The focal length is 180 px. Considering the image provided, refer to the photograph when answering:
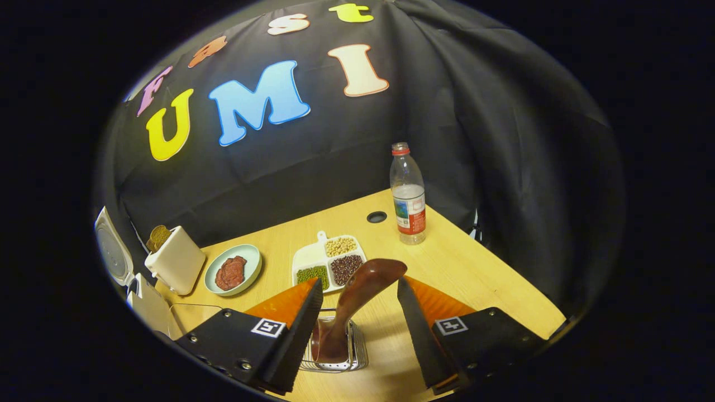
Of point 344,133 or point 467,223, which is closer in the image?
point 344,133

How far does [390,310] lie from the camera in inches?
8.68

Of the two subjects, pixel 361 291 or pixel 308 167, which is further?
pixel 308 167

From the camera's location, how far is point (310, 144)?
54.1 centimetres

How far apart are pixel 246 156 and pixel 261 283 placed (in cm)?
45.4

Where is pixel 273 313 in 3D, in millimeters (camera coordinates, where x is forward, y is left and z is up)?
(80, 52, -75)

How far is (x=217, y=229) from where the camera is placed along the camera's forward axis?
56.7 cm

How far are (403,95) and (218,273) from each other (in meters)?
0.881

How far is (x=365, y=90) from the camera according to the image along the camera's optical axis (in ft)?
1.651

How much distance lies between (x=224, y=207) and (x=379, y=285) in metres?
0.690

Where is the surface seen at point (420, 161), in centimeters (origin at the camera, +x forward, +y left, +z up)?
(61.0, -22.6, 17.9)

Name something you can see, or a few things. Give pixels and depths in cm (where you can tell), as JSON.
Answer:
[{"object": "dark wooden spoon", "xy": [357, 296], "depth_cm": 10.3}, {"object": "water bottle", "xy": [408, 195]}, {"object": "wooden table", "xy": [458, 268], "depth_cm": 25.6}, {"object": "wire chopstick holder", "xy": [353, 365]}]

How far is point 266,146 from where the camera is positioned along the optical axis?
0.507 meters

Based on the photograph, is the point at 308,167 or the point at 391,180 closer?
the point at 391,180

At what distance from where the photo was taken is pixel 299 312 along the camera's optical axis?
87mm

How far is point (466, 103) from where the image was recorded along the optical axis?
437 mm

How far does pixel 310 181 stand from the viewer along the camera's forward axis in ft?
1.935

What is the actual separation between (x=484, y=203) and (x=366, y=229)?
0.467 metres
